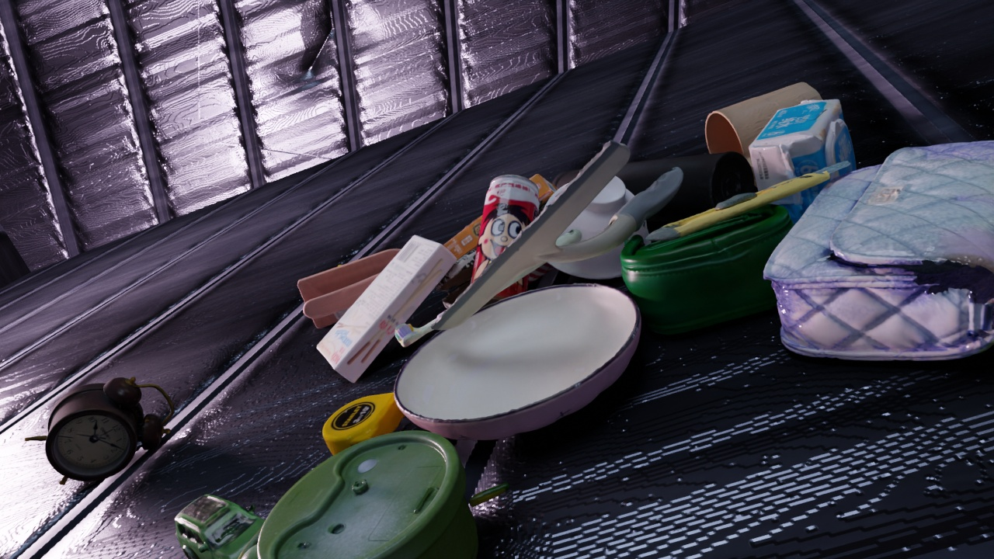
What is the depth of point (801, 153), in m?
0.598
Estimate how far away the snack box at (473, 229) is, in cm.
77.2
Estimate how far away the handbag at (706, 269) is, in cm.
55.7
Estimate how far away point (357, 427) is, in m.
0.529
